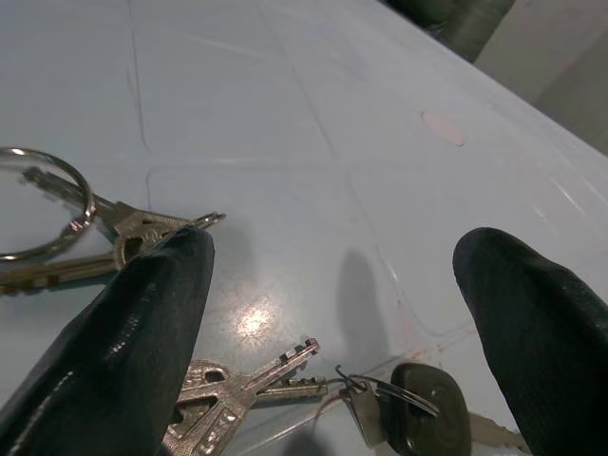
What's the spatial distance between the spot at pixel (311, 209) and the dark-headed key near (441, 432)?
10.7 centimeters.
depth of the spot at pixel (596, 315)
6.6 centimeters.
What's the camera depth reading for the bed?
This image doesn't seem to have a bed in it.
